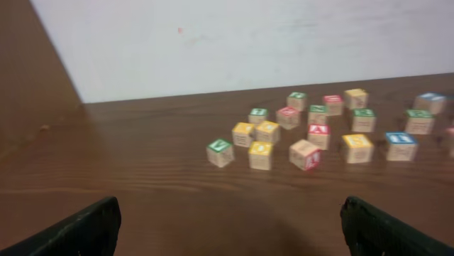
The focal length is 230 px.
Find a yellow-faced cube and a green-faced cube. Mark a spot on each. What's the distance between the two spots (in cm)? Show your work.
Yellow-faced cube: at (260, 149), depth ~ 34.4 cm
Green-faced cube: at (363, 124), depth ~ 38.5 cm
Offset in the image plane ~ 18.3 cm
Depth offset = 38.5 - 34.4 = 4.1 cm
Distance = sqrt(offset in the image plane**2 + depth offset**2) = sqrt(18.3**2 + 4.1**2) = 18.8 cm
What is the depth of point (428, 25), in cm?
50.0
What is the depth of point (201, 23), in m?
0.547
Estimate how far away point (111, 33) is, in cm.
58.2
